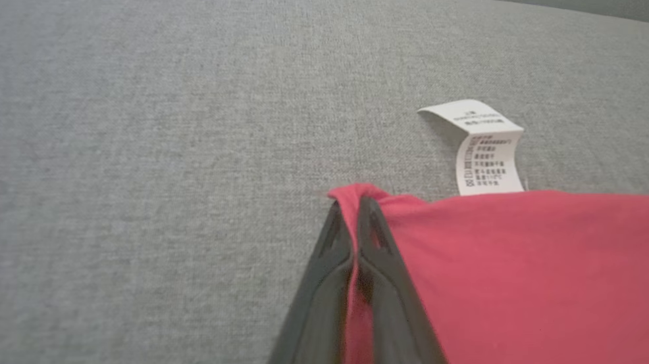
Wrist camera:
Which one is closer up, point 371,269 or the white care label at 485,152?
point 371,269
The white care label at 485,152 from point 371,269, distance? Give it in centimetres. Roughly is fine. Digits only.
7
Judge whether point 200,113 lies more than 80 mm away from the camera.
Yes.
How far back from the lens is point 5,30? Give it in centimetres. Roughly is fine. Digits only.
15
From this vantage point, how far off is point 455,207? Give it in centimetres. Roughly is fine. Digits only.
11
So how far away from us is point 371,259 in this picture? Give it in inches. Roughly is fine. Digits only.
3
